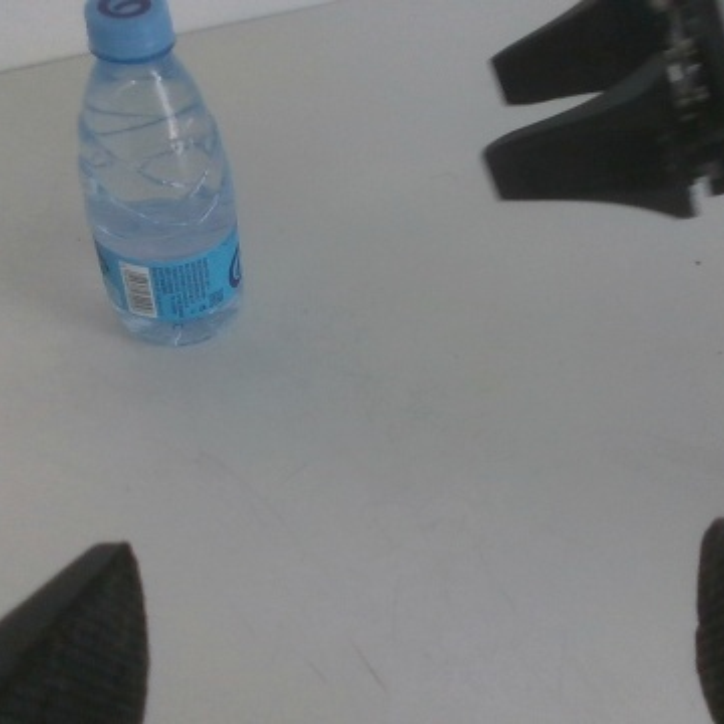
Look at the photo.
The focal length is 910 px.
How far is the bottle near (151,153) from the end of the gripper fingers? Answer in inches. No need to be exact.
approx. 12 inches
